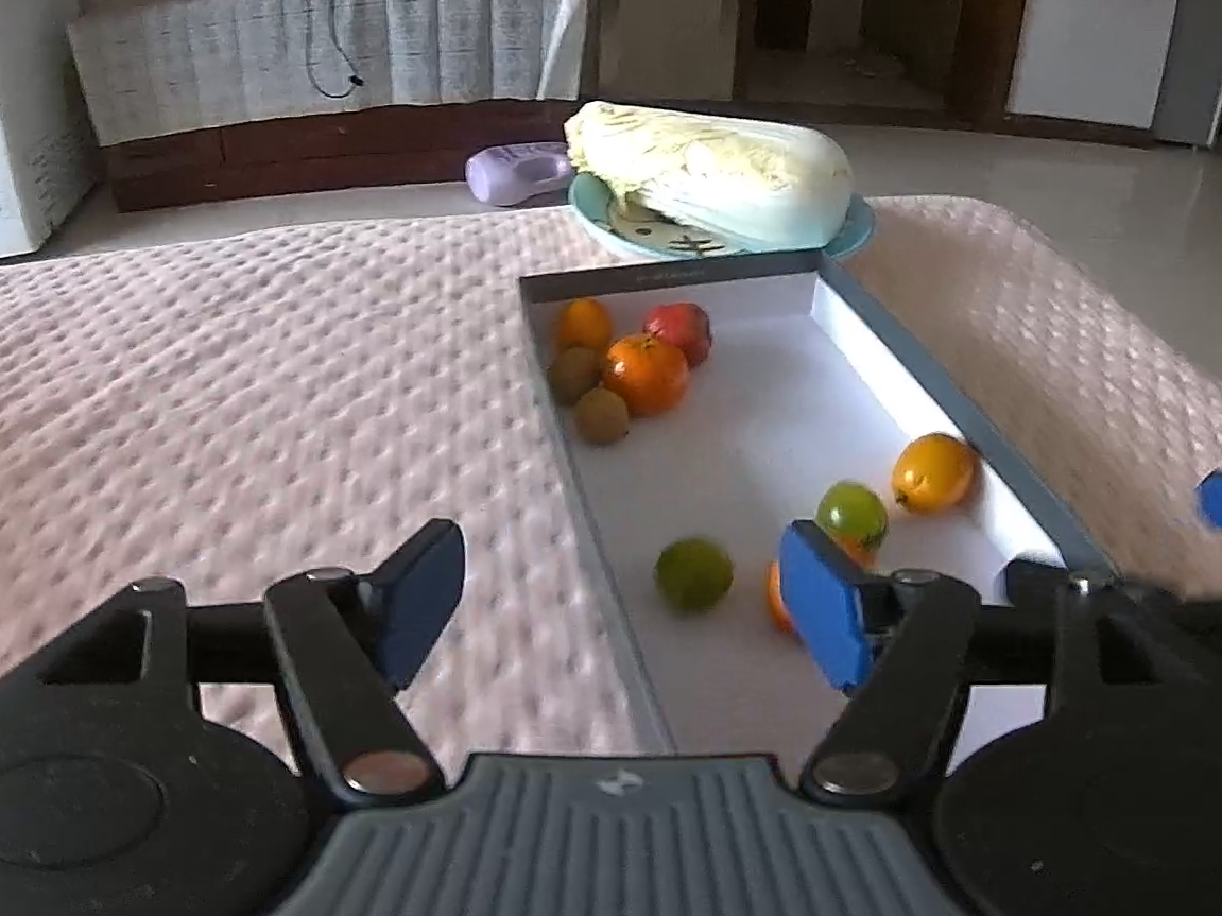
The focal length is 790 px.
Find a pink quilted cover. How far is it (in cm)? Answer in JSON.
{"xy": [202, 377], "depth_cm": 39.3}
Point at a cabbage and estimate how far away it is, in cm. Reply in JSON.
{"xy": [711, 170], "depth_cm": 49.1}
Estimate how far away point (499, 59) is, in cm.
168.7
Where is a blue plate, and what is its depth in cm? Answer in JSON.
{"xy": [855, 228], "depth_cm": 50.8}
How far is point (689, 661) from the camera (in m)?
0.263
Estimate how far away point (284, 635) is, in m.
0.083
